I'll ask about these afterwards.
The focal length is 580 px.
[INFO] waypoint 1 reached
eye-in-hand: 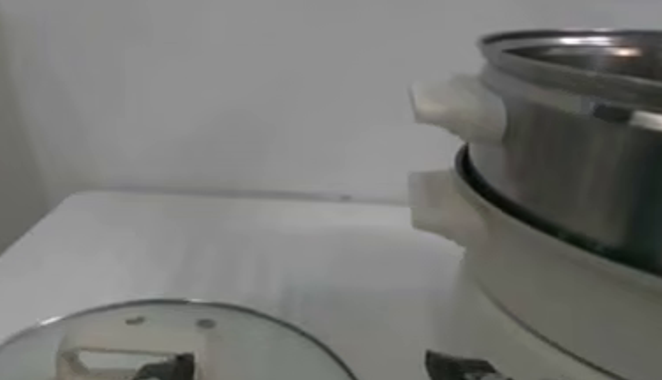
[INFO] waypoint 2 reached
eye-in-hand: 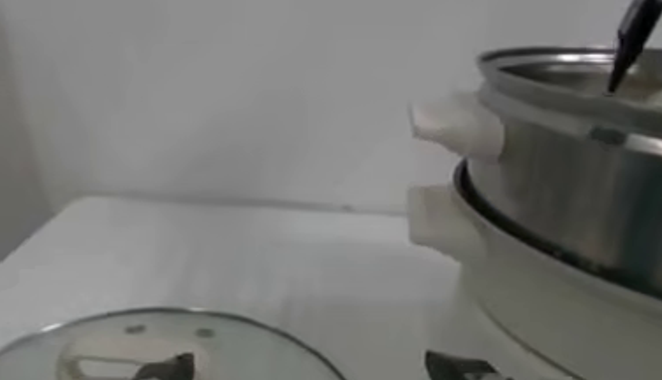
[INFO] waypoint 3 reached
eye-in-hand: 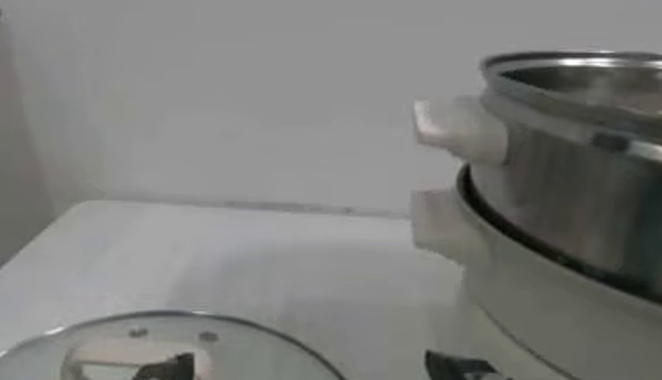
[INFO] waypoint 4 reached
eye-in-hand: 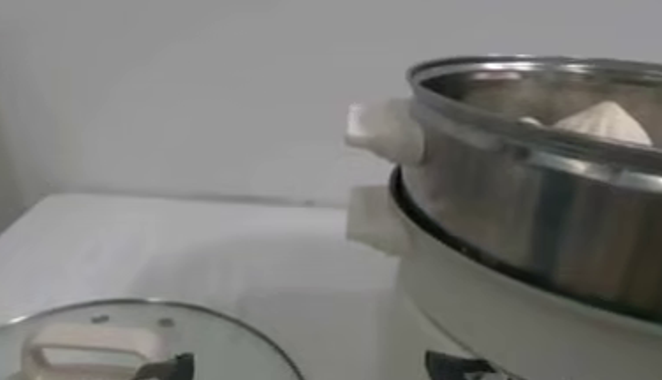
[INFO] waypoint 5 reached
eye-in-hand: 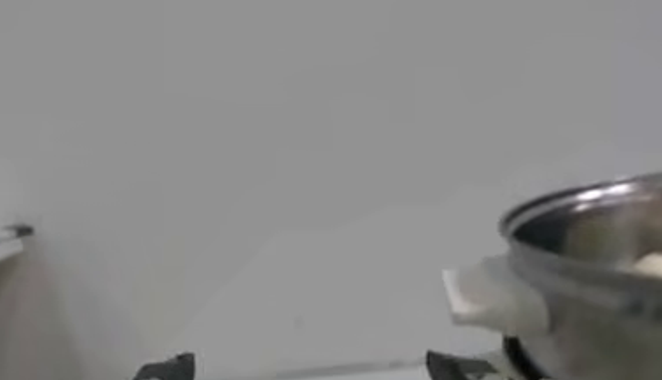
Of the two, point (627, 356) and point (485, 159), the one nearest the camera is point (627, 356).
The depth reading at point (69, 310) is 671 mm.
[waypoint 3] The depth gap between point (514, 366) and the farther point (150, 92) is 352 mm.
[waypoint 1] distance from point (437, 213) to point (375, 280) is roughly 200 mm
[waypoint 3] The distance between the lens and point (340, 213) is 697 mm.
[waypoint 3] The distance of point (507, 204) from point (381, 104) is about 371 mm.
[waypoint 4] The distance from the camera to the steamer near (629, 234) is 247 mm.
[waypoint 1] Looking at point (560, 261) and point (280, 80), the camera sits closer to point (560, 261).
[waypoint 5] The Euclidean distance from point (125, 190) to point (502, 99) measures 426 mm.
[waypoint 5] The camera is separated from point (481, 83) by 624 mm.
